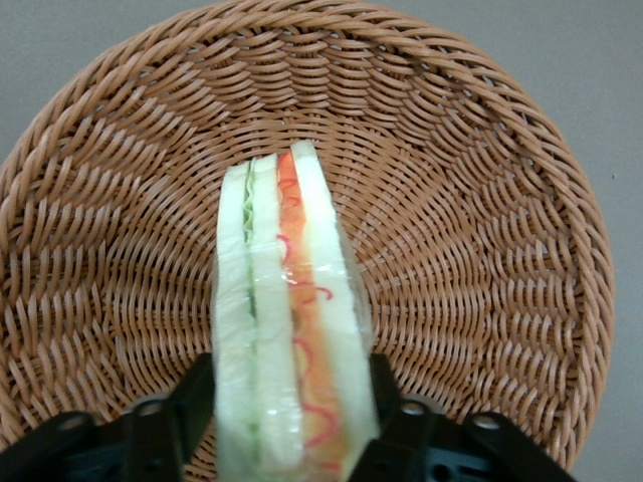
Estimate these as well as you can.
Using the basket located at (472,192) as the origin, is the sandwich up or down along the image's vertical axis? down
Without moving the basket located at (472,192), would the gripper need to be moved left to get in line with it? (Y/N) N
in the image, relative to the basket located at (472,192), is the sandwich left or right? left
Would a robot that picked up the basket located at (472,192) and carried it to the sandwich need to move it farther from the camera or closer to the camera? closer
